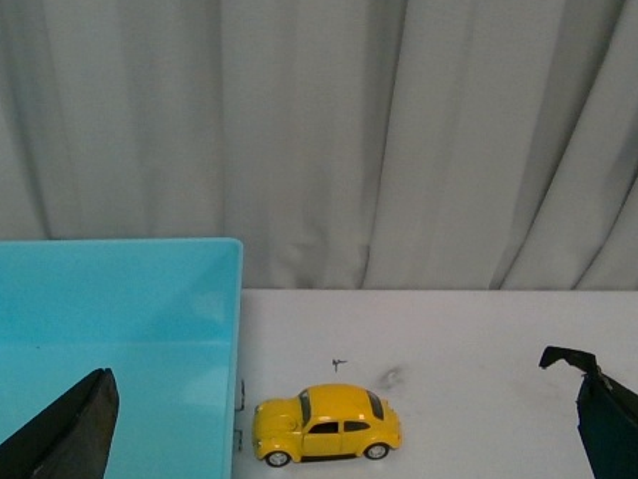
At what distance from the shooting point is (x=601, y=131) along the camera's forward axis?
48.4 centimetres

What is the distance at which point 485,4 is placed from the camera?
0.410 m

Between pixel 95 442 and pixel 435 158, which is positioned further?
pixel 435 158

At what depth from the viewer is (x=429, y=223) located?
526mm

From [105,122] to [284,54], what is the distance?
0.495 feet

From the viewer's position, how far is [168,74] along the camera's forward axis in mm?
432

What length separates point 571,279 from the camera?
0.597 metres

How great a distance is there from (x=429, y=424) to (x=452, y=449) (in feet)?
0.087

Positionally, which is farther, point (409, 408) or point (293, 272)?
point (293, 272)

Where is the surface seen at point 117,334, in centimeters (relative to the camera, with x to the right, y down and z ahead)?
(-17.5, 8.2, 48.0)

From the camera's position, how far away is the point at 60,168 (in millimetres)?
470

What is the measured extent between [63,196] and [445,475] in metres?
0.382

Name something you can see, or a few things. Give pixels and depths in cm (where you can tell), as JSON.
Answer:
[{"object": "toy", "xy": [327, 424], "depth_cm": 38.2}, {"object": "box wall", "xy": [218, 474]}]

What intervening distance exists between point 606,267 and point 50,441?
605 mm

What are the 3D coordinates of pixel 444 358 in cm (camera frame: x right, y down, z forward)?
(10.8, 10.4, 49.9)

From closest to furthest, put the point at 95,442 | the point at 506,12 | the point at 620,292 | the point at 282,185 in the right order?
the point at 95,442 → the point at 506,12 → the point at 282,185 → the point at 620,292

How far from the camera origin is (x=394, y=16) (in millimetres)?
435

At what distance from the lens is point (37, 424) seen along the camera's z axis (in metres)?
0.079
